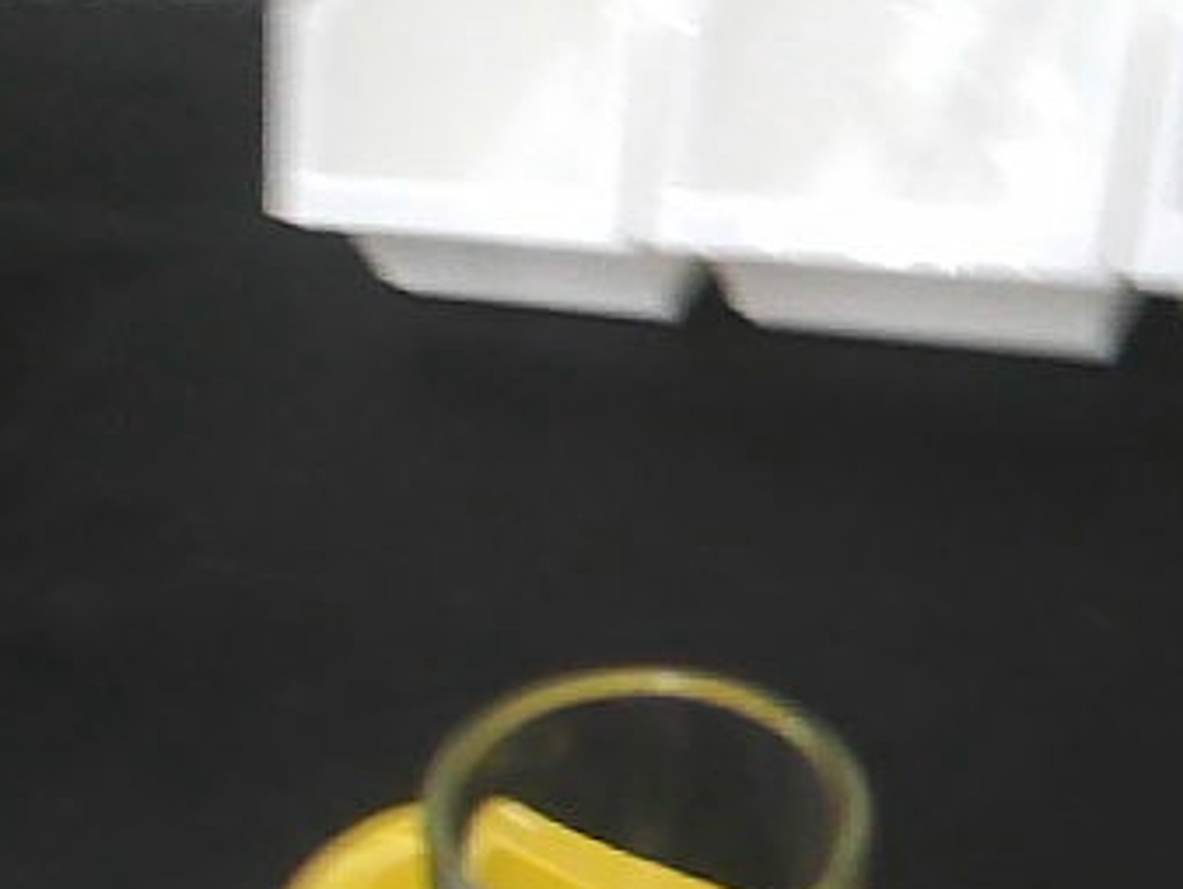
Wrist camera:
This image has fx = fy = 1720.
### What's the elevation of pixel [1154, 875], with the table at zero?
0.000 metres

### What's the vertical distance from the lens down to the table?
0.372 metres

